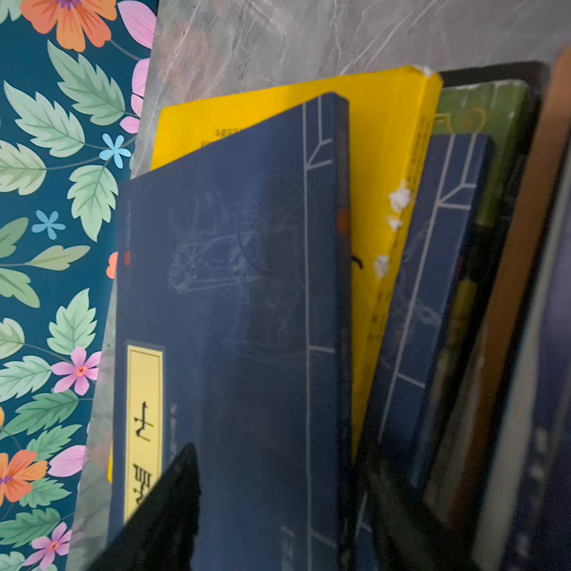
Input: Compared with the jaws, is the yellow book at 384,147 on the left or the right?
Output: Right
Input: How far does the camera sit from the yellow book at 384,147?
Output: 0.090 m
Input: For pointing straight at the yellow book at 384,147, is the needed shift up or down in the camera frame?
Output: Up
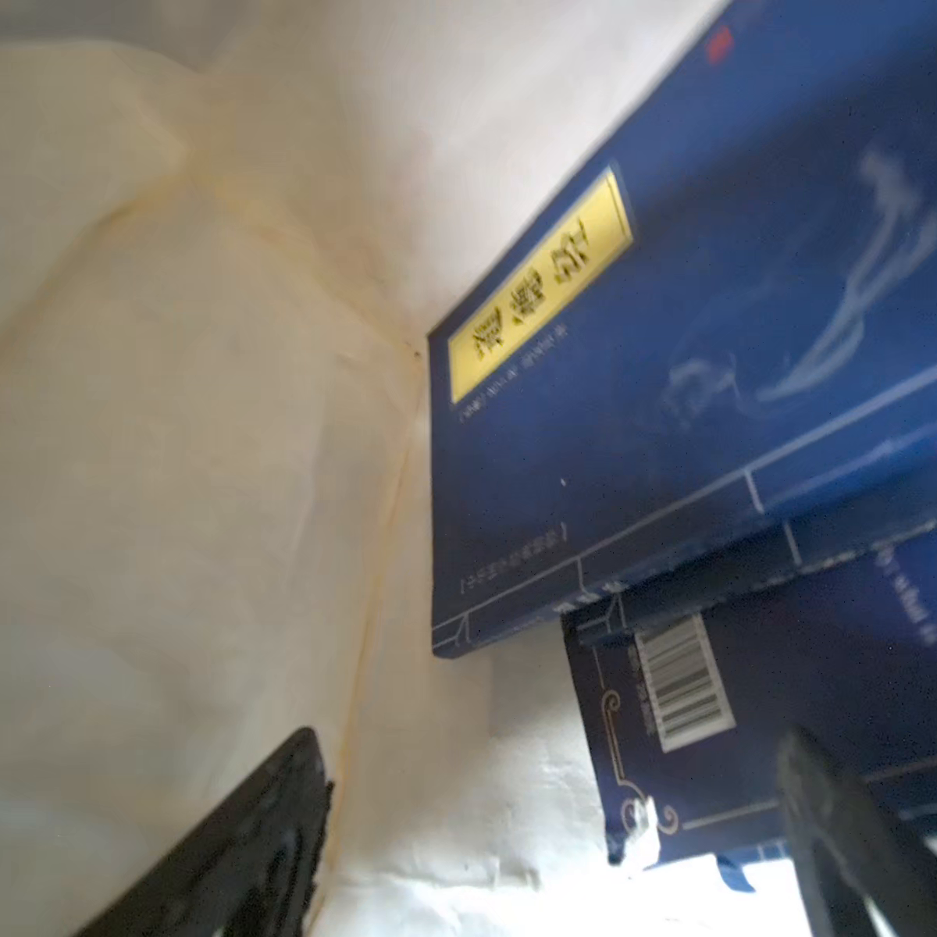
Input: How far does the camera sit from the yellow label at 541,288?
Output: 0.180 m
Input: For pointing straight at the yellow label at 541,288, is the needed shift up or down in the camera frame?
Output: Up
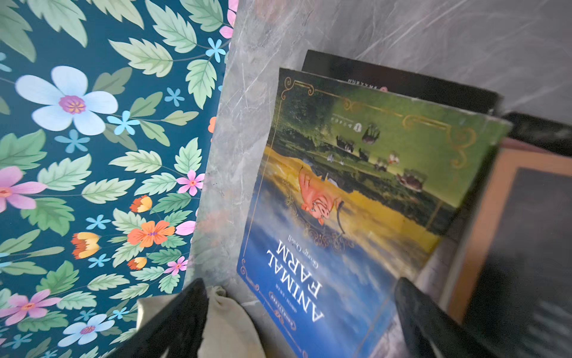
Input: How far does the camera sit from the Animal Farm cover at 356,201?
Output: 0.130 m
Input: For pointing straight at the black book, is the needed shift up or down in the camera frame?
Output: Up
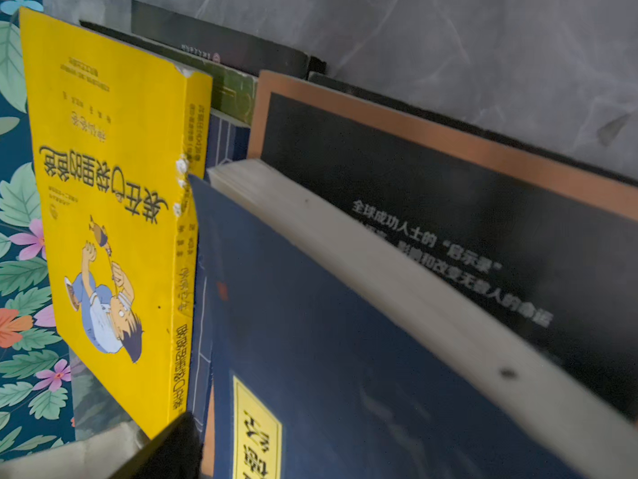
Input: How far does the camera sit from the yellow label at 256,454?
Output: 0.122 m
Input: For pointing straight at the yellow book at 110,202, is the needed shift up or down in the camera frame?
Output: Up
